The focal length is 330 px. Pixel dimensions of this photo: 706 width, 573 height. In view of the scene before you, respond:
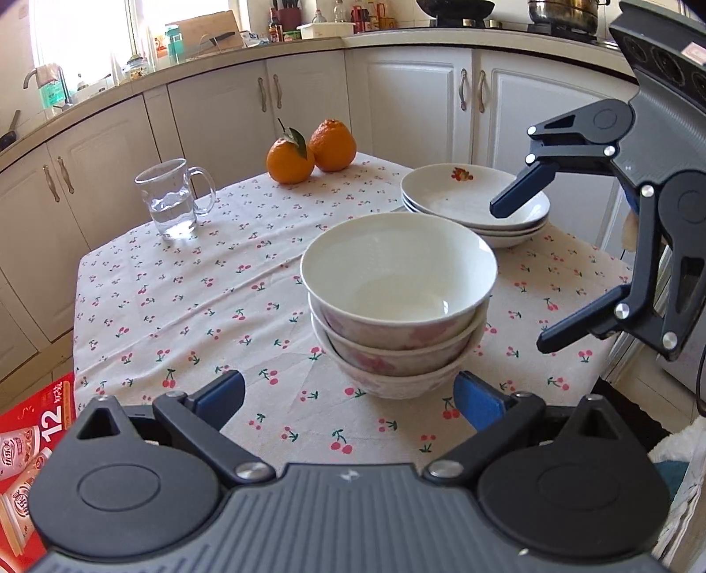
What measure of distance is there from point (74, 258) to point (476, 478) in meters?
1.312

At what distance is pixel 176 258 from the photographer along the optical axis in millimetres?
379

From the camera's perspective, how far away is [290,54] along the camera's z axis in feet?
3.298

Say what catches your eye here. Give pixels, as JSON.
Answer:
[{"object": "red carton", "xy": [31, 441]}]

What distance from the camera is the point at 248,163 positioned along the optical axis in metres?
1.176

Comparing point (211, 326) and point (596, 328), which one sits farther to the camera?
point (211, 326)

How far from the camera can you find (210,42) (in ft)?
3.543

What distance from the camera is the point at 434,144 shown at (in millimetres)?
1087

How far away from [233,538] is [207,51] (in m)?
1.684

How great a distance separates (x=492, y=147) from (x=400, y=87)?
425mm

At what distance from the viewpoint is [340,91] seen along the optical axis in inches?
48.83

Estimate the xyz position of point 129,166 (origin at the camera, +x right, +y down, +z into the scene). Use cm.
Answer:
(-74.9, -44.1, 87.5)

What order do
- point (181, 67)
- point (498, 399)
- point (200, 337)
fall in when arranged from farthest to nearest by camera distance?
point (181, 67) > point (200, 337) > point (498, 399)

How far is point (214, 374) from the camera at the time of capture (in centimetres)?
24.2

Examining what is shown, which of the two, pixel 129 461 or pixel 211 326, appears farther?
pixel 211 326

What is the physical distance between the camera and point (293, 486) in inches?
2.01

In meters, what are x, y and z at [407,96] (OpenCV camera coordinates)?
(0.215, -0.741, 1.048)

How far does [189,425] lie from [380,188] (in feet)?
1.489
